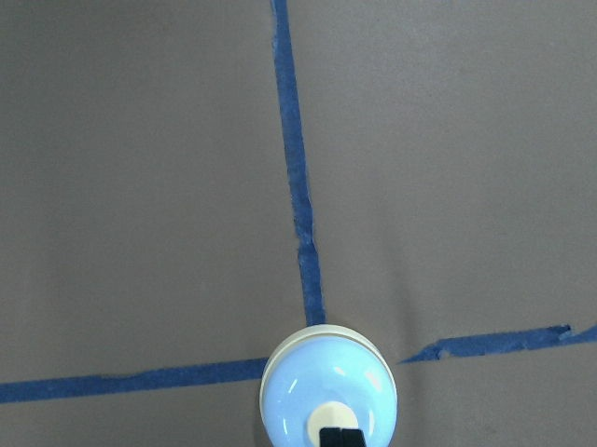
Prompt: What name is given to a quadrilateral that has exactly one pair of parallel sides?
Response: A trapezium (or trapezoid)

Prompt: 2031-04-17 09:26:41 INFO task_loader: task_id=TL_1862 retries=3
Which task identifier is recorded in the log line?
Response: TL_1862

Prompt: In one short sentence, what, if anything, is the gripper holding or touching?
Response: It is not holding anything, although its black tip is over the pale centre of a round light-blue object and may be touching it.

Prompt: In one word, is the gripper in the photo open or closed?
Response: Closed

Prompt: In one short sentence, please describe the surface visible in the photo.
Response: It is a plain grey surface marked with strips of blue tape.

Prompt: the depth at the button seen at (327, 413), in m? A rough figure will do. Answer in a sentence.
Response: The button seen at (327, 413) sits about 0.17 metres away.

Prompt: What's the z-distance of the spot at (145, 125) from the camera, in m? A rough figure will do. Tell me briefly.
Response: Close to 0.22 metres.

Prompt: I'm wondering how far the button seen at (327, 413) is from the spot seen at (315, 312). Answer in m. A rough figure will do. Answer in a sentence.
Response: They're about 0.05 metres apart.

